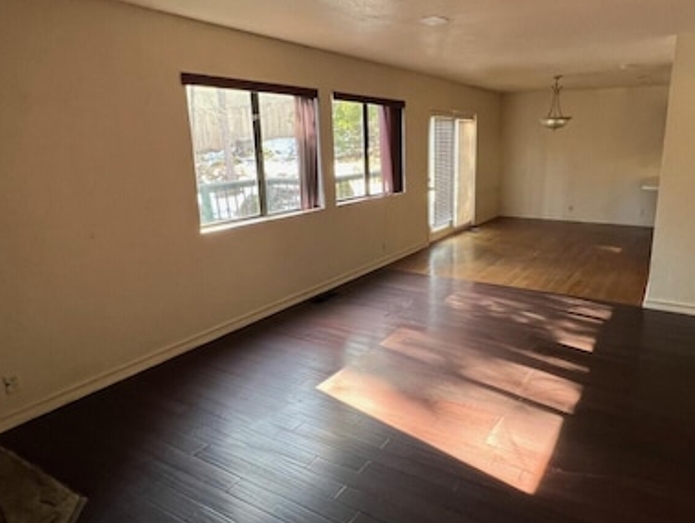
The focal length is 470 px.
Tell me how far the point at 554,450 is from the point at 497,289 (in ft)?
8.94

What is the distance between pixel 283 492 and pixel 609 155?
803 centimetres

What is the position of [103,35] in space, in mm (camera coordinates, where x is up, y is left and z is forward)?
(1377, 1444, 3099)

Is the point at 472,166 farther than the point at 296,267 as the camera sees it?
Yes

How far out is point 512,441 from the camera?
2.40 metres

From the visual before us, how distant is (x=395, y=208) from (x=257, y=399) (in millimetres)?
3573

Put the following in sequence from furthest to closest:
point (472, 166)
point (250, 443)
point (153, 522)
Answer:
point (472, 166), point (250, 443), point (153, 522)

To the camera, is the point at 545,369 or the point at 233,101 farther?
the point at 233,101

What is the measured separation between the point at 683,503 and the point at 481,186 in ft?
22.9

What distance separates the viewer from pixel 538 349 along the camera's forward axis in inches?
134

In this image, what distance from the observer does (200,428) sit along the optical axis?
9.07ft

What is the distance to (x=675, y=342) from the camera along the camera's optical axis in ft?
11.0

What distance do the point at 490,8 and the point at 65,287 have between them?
3.19 m

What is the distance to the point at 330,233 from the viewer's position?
16.7 feet

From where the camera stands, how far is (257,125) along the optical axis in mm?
4217

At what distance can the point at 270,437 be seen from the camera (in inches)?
103

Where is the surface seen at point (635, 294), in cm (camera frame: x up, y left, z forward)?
(-34, -297, 443)

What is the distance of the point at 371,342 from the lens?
147 inches

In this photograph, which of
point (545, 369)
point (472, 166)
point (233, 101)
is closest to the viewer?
point (545, 369)

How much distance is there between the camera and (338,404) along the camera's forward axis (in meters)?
2.90

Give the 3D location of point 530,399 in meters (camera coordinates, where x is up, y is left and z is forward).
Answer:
(-0.85, -1.14, 2.77)

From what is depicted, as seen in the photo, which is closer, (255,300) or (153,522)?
(153,522)

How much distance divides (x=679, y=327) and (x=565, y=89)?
560cm
